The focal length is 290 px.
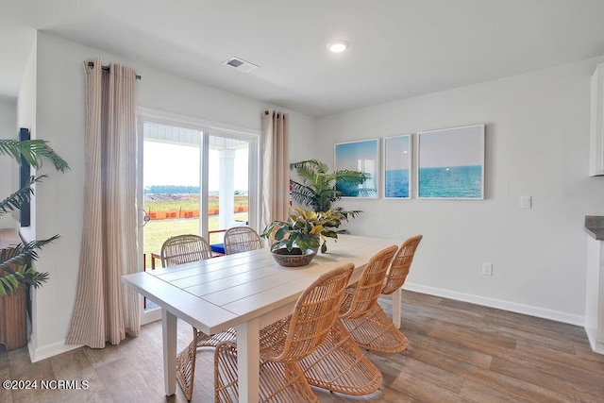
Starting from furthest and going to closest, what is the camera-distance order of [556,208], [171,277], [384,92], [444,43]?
[384,92] > [556,208] > [444,43] > [171,277]

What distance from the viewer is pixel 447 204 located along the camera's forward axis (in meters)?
3.41

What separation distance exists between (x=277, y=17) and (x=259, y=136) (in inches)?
74.2

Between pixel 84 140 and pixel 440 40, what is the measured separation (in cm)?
291

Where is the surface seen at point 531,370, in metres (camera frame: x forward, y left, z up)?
(2.02, -1.59, -1.17)

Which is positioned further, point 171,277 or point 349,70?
point 349,70

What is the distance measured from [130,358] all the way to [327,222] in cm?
179

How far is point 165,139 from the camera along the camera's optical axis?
2963mm

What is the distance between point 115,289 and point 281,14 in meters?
2.45

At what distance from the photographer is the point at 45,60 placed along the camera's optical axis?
7.09ft

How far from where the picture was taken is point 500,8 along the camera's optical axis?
1888 millimetres

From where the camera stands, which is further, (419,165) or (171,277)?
(419,165)

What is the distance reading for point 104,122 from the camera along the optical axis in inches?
95.1

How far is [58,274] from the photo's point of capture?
224cm

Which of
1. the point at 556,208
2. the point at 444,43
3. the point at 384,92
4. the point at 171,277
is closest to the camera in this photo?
the point at 171,277

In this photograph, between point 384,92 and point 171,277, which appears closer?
point 171,277

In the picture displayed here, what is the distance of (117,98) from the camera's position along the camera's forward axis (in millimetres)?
2439

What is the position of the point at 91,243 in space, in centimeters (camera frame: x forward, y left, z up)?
(229, 165, -33)

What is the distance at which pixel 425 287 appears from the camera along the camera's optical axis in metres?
3.58

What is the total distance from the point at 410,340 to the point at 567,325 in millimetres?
1581

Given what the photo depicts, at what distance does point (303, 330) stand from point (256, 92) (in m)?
2.87

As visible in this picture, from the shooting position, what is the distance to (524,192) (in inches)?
116

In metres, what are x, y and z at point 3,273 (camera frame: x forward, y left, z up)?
(2.09, 2.13, -0.51)
